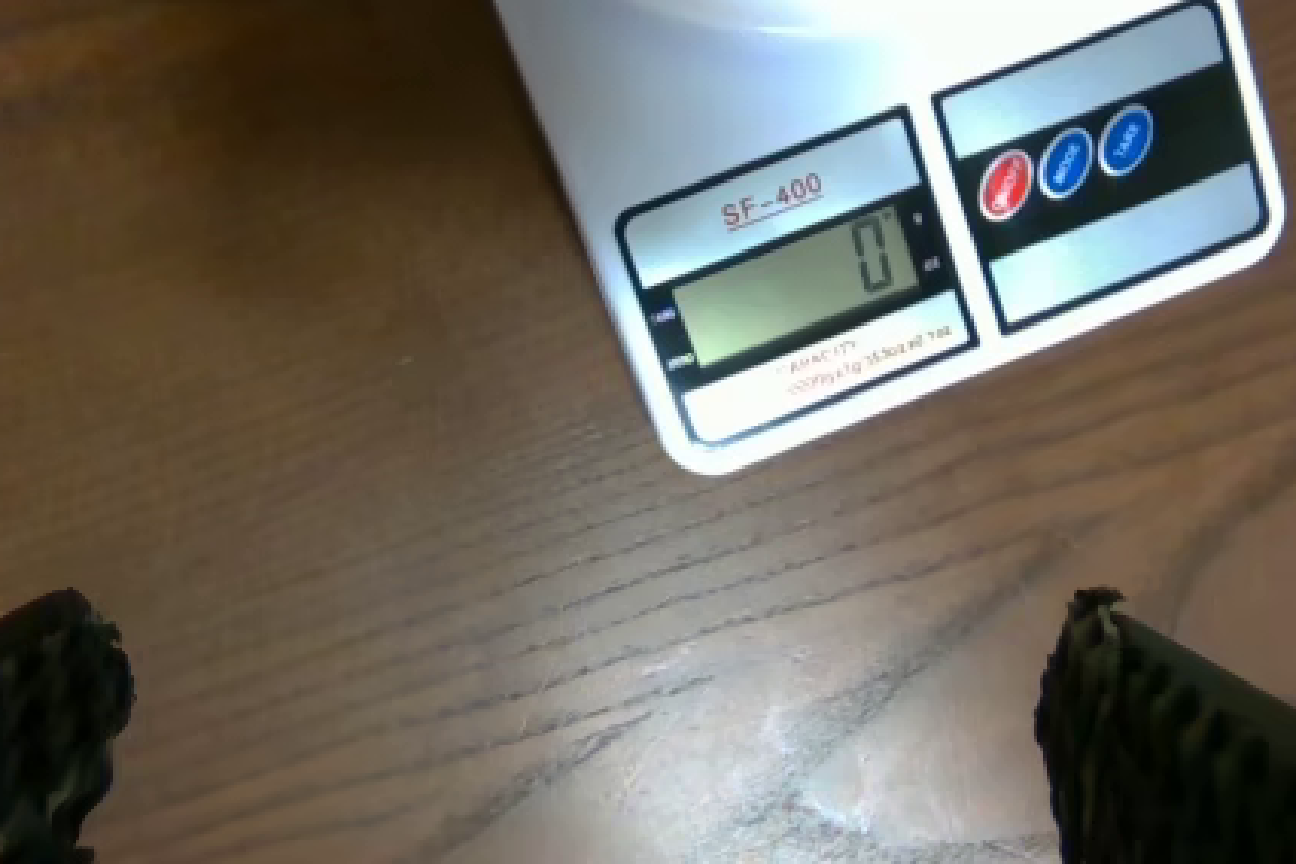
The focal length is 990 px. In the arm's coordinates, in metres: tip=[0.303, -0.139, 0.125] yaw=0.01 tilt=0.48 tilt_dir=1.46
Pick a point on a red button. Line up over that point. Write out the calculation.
Red button: pixel (1008, 174)
Spot straight below the gripper: (552, 475)
Gap right in the image ~ 0.097 m
Gap up in the image ~ 0.068 m
Image right, in the arm's axes = (cos(yaw), sin(yaw)) = (cos(0.01), sin(0.01)) = (1.000, 0.010)
Image up, in the arm's axes = (-sin(yaw), cos(yaw)) = (-0.010, 1.000)
Move = gap right * image right + gap up * image up = 0.097 * (1.000, 0.010) + 0.068 * (-0.010, 1.000) = (0.096, 0.069) m
Goal = tip + move = (0.303, -0.139) + (0.096, 0.069) = (0.399, -0.070) m
Length of the move = sqrt(0.096**2 + 0.069**2) = 0.118 m
Lined up before moving (within 0.02 m)? 0.118 >= 0.02, so no
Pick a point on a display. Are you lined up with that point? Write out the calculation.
Display: pixel (841, 269)
Spot straight below the gripper: (552, 475)
Gap right in the image ~ 0.060 m
Gap up in the image ~ 0.046 m
Image right, in the arm's axes = (cos(yaw), sin(yaw)) = (cos(0.01), sin(0.01)) = (1.000, 0.010)
Image up, in the arm's axes = (-sin(yaw), cos(yaw)) = (-0.010, 1.000)
Move = gap right * image right + gap up * image up = 0.060 * (1.000, 0.010) + 0.046 * (-0.010, 1.000) = (0.060, 0.047) m
Goal = tip + move = (0.303, -0.139) + (0.060, 0.047) = (0.363, -0.092) m
Length of the move = sqrt(0.060**2 + 0.047**2) = 0.076 m
Lined up (within 0.02 m)? 0.076 >= 0.02, so no
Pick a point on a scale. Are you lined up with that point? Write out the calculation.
Scale: pixel (908, 138)
Spot straight below the gripper: (552, 475)
Gap right in the image ~ 0.074 m
Gap up in the image ~ 0.074 m
Image right, in the arm's axes = (cos(yaw), sin(yaw)) = (cos(0.01), sin(0.01)) = (1.000, 0.010)
Image up, in the arm's axes = (-sin(yaw), cos(yaw)) = (-0.010, 1.000)
Move = gap right * image right + gap up * image up = 0.074 * (1.000, 0.010) + 0.074 * (-0.010, 1.000) = (0.073, 0.075) m
Goal = tip + move = (0.303, -0.139) + (0.073, 0.075) = (0.376, -0.064) m
Length of the move = sqrt(0.073**2 + 0.075**2) = 0.105 m
Lined up (within 0.02 m)? 0.105 >= 0.02, so no
